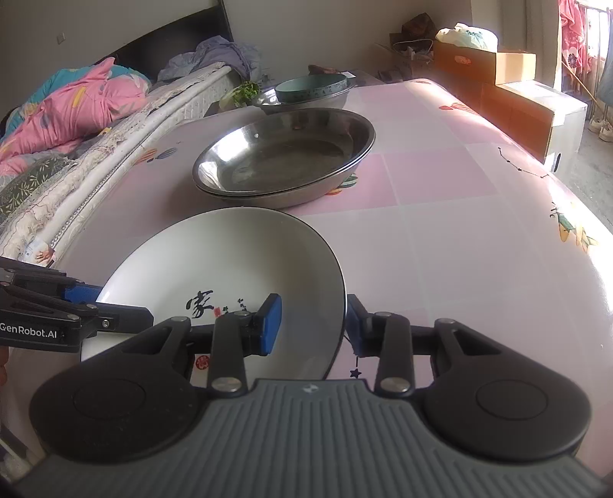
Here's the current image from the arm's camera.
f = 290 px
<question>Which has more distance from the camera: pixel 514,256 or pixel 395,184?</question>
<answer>Pixel 395,184.</answer>
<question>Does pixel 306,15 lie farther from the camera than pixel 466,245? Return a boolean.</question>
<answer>True</answer>
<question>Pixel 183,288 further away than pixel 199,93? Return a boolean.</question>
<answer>False</answer>
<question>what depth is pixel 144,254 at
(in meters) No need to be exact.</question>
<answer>About 0.19 m.</answer>
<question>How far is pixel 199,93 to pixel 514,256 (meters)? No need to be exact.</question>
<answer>About 1.21 m.</answer>
